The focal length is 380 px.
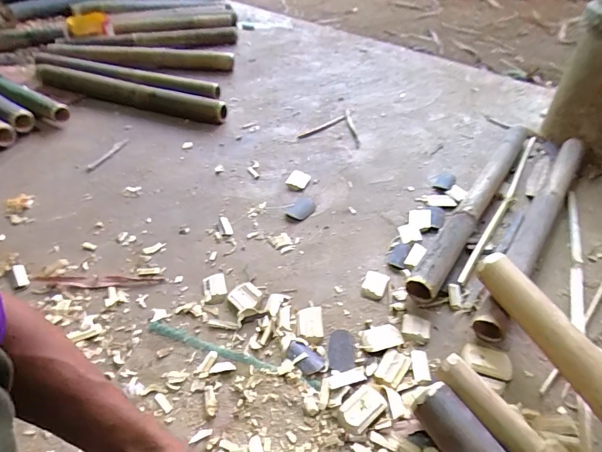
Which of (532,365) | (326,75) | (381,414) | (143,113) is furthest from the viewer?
(326,75)

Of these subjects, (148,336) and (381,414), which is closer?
(381,414)

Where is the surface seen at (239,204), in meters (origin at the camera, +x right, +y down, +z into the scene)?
(-0.135, -0.048, 0.831)

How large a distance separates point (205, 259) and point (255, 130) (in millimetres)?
456

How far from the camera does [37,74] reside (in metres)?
1.167

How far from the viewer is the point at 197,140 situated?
1010 mm

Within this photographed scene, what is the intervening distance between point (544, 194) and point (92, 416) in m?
0.841

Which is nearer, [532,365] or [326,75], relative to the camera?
[532,365]

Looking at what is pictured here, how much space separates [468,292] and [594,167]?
0.544m

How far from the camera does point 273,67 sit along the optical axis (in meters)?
1.275

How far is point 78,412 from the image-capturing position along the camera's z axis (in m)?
0.358

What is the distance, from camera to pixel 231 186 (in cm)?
87.4

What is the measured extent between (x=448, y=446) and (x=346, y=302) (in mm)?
258

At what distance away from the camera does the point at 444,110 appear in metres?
1.116

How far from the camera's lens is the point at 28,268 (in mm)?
694

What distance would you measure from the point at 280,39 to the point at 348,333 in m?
1.170

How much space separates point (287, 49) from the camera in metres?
1.365

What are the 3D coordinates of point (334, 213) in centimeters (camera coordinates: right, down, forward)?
(7.2, -2.7, 80.2)

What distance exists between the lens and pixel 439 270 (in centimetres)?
62.1

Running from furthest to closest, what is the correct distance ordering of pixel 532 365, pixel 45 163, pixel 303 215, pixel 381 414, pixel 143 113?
pixel 143 113, pixel 45 163, pixel 303 215, pixel 532 365, pixel 381 414

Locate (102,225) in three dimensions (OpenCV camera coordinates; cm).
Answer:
(-40.4, -0.1, 76.8)

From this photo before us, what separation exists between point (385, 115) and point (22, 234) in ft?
3.092

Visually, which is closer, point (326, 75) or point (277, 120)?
point (277, 120)
